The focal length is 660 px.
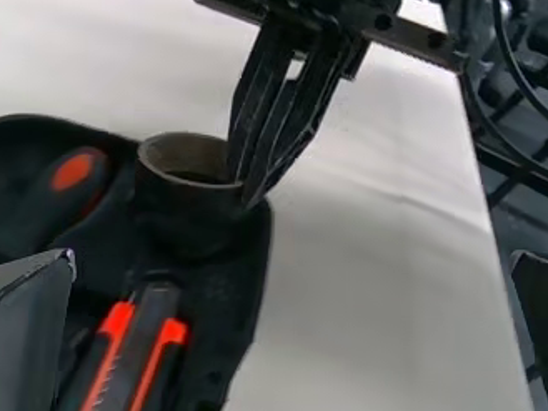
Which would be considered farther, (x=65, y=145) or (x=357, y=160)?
(x=357, y=160)

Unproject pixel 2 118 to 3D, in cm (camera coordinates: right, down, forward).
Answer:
(-12.1, -3.8, 28.8)

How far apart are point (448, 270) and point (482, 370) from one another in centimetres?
6.5

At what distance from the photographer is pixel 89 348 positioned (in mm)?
209

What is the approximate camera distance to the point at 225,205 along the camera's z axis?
25.3cm

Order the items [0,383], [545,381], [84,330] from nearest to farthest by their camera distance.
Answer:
[0,383] → [545,381] → [84,330]

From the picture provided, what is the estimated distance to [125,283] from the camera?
23.8 cm

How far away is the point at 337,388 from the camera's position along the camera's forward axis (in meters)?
0.245

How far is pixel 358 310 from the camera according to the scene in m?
0.284

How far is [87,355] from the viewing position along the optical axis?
20.5 cm

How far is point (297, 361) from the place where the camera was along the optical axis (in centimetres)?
25.1

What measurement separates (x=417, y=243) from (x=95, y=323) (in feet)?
0.587

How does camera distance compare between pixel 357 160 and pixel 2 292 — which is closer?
pixel 2 292

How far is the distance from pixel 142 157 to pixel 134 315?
0.219ft

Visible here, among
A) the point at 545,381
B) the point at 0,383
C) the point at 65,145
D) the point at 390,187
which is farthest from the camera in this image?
the point at 390,187

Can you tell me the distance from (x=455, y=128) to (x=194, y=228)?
27.8cm

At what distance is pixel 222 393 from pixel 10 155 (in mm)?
155

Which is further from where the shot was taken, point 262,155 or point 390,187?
point 390,187

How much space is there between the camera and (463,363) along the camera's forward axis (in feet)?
0.902

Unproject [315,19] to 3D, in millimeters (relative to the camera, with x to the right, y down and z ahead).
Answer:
(15, -69, 248)

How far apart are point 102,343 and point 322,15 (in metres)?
0.140

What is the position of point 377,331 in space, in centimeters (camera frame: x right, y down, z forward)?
(4.3, 5.3, 27.5)

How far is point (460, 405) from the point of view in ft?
0.835
